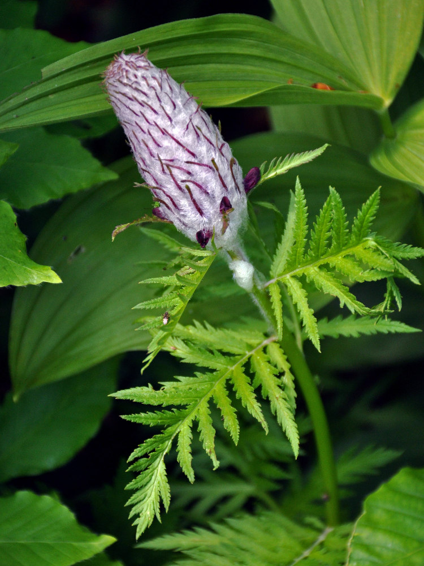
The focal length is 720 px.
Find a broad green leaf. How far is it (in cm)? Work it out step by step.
Location: (98, 286)
Edge pixels: (13, 385), (150, 194)
Span in pixels = sqrt((150 - 13)^2 + (385 - 194)^2) = 235 px
Physical span ≈ 10.3 cm
Distance = focal length * physical span / span in pixels = 720 * 10.3 / 235 = 31.6 cm
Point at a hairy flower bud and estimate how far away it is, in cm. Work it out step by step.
Location: (177, 151)
Edge pixels: (119, 55), (233, 243)
Span in pixels = sqrt((233 - 119)^2 + (243 - 55)^2) = 220 px
Physical span ≈ 7.1 cm
Distance = focal length * physical span / span in pixels = 720 * 7.1 / 220 = 23.2 cm
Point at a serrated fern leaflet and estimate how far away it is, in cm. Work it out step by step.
Location: (197, 399)
Edge pixels: (129, 503), (270, 337)
Span in pixels = sqrt((270 - 129)^2 + (503 - 337)^2) = 218 px
Physical span ≈ 7.5 cm
Distance = focal length * physical span / span in pixels = 720 * 7.5 / 218 = 24.8 cm
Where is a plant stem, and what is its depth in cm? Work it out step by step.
Location: (307, 395)
Edge pixels: (239, 248), (337, 522)
Span in pixels = sqrt((337 - 239)^2 + (522 - 248)^2) = 291 px
Physical span ≈ 11.3 cm
Distance = focal length * physical span / span in pixels = 720 * 11.3 / 291 = 28.0 cm
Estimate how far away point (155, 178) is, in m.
0.232
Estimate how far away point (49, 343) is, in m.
0.312
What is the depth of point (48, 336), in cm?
31.4
